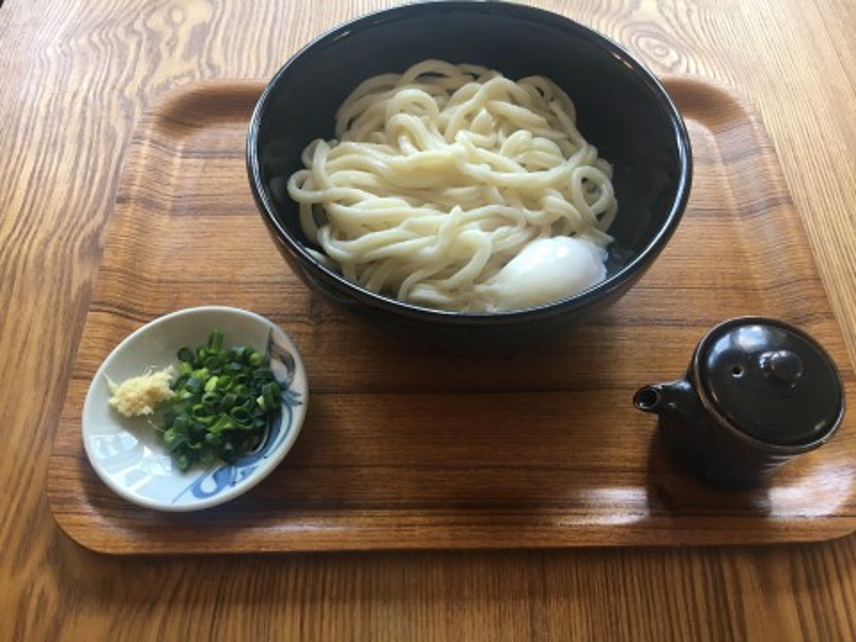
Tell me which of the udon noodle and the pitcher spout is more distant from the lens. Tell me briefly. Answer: Probably the udon noodle.
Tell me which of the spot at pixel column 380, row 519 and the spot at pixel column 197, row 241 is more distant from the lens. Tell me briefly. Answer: Probably the spot at pixel column 197, row 241.
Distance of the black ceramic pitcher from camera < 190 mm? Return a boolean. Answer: false
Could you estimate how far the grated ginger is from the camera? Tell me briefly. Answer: Approximately 449 mm.
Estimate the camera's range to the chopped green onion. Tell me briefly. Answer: 449 mm or so.
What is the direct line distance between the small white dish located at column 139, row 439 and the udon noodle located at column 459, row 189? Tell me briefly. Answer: ~178 mm
